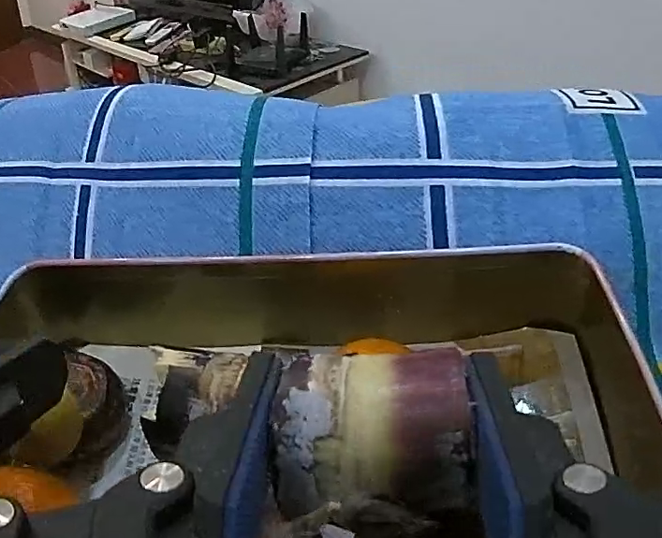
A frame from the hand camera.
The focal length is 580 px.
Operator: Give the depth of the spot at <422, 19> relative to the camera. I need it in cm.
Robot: 128.6 cm
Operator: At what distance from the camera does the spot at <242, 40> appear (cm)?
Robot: 143.8 cm
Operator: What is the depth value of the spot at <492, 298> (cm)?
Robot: 19.1 cm
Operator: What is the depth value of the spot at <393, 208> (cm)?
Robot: 21.7 cm
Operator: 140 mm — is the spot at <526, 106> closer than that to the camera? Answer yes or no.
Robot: no
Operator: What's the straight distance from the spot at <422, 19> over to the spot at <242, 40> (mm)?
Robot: 484 mm
